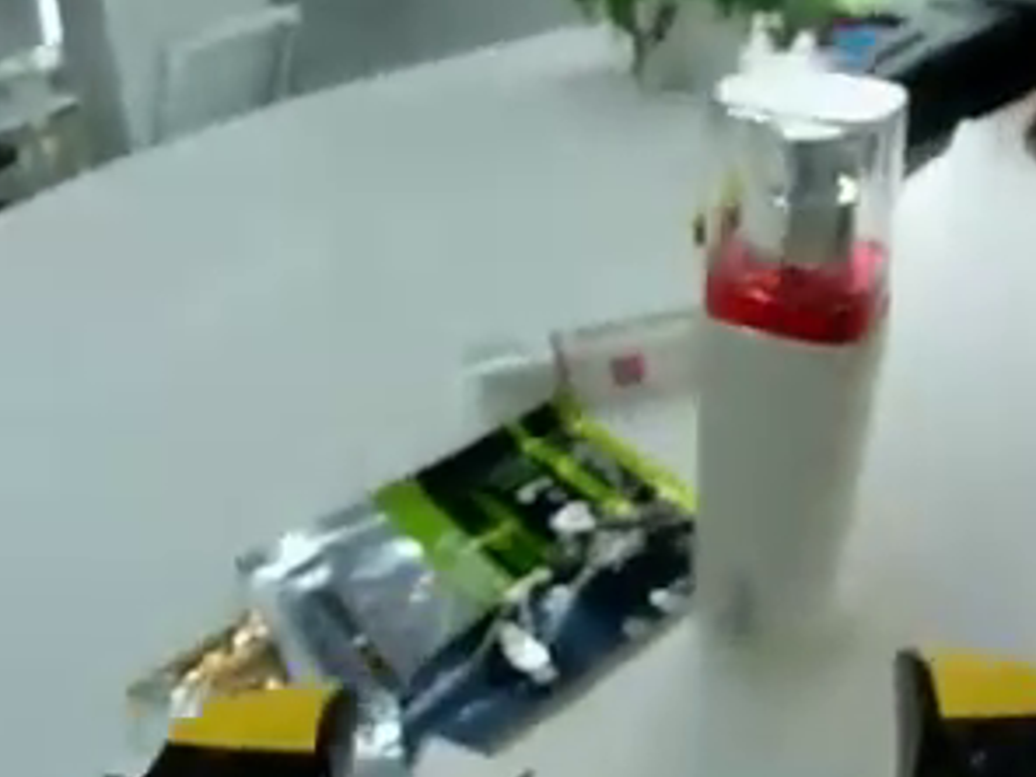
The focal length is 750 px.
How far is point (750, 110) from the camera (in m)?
0.140
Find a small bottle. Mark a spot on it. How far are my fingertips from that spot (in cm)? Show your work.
Where the fingertips would meet: pixel (597, 612), depth ≈ 12.4 cm
Small bottle: pixel (810, 134), depth ≈ 13.5 cm
Ahead = object depth - fingertip depth = 13.5 - 12.4 = 1.1 cm
Right of the fingertips ≈ 4.0 cm
Down from the fingertips ≈ -8.6 cm
Distance = √(ahead² + right² + down²) = √(1.1² + 4.0² + (-8.6)²) = 9.5 cm
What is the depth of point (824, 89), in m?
0.152
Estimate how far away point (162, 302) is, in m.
0.453
